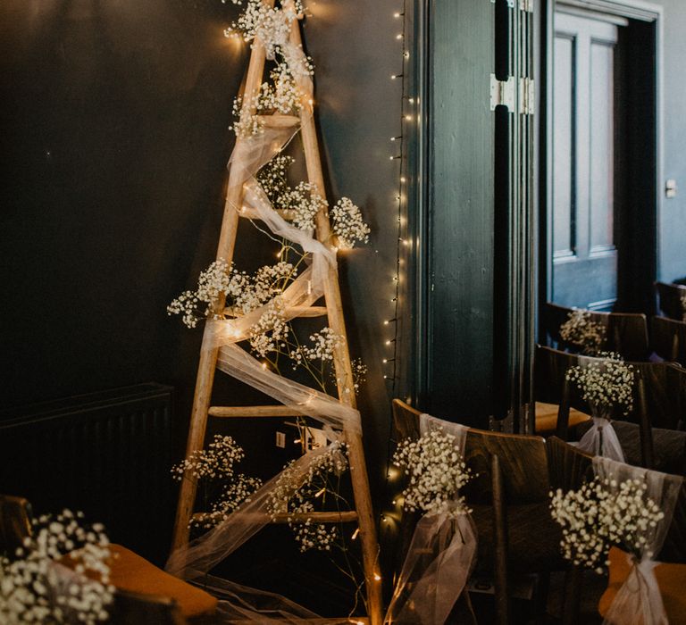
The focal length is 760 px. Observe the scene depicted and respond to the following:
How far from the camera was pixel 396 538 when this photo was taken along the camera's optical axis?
9.55ft

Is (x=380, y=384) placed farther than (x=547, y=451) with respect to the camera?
Yes

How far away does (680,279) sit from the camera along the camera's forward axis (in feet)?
17.9

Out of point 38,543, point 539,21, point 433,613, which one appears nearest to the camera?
point 38,543

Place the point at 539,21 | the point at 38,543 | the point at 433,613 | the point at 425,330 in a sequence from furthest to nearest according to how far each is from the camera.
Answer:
1. the point at 539,21
2. the point at 425,330
3. the point at 433,613
4. the point at 38,543

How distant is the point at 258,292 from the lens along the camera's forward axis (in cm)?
291

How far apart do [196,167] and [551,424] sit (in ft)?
6.58

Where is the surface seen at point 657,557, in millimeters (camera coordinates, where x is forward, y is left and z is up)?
(1867, -773, -602)

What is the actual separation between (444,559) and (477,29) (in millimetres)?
1940

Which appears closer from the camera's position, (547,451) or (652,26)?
(547,451)

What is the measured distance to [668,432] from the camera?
338cm

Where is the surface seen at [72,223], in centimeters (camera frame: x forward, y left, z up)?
(274, 97, 32)

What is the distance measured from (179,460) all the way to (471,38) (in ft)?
6.66

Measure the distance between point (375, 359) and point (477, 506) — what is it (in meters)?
0.69

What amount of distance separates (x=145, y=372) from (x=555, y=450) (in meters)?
1.65

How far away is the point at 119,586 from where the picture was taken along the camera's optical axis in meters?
2.14

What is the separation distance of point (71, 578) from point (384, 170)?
1.91 meters

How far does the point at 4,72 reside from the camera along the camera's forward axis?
8.27 feet

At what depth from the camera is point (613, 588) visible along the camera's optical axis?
6.87 ft

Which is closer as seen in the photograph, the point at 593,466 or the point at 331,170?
the point at 593,466

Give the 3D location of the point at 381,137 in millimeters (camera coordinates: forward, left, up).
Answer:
(2918, -149, 674)

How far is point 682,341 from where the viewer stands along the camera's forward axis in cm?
349

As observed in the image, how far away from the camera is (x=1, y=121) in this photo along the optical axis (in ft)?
8.30
